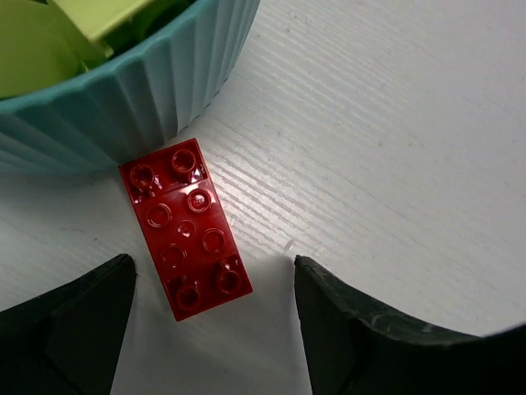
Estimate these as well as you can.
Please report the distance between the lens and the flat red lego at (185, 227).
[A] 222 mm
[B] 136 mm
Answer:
B
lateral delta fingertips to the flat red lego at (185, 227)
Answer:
10 mm to the left.
